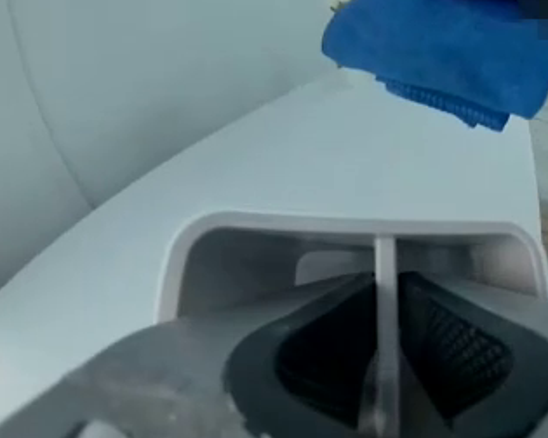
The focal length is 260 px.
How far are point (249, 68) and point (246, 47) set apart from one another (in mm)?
63

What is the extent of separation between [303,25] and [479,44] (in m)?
0.927

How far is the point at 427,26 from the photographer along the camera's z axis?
0.298 ft

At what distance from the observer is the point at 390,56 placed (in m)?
0.112

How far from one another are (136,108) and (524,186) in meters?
0.761

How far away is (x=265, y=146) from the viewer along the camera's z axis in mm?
536

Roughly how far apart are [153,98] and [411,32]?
2.066ft

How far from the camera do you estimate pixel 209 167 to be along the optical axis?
0.532 m

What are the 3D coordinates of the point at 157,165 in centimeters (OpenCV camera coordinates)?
(-28.9, -11.6, 66.8)

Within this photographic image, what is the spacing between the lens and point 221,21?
600 millimetres

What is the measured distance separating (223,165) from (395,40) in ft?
1.479

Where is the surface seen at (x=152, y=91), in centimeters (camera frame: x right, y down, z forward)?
(-29.5, -26.7, 57.8)

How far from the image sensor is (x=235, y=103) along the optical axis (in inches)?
29.69

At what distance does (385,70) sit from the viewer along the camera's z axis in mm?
121

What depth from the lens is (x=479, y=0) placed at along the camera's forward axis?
2.84 inches

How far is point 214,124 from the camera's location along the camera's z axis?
735 mm

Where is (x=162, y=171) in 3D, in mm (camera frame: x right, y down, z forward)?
(-231, -88, 563)
